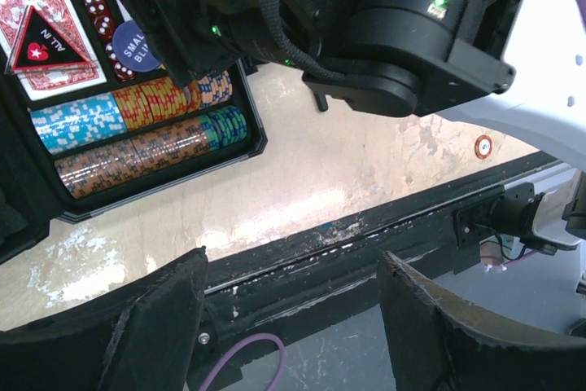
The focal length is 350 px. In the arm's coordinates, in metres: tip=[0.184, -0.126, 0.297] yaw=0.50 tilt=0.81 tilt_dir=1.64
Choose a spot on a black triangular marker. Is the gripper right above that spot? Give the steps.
Black triangular marker: pixel (45, 53)
Spot straight below the gripper: (201, 191)
Offset right in the picture ≈ -0.134 m
Offset up in the picture ≈ 0.131 m
Picture right, in the arm's axes = (cos(yaw), sin(yaw)) = (cos(0.50), sin(0.50)) = (0.878, 0.479)
Picture up, in the arm's axes = (-sin(yaw), cos(yaw)) = (-0.479, 0.878)
Move = offset right · picture right + offset up · picture up = -0.134 · (0.878, 0.479) + 0.131 · (-0.479, 0.878) = (-0.180, 0.051) m
Goal = tip + move = (0.184, -0.126) + (-0.180, 0.051) = (0.004, -0.075) m
Length of the move = √((-0.180)² + 0.051²) = 0.187 m
Lined up (within 0.02 m)? 0.187 ≥ 0.02, so no
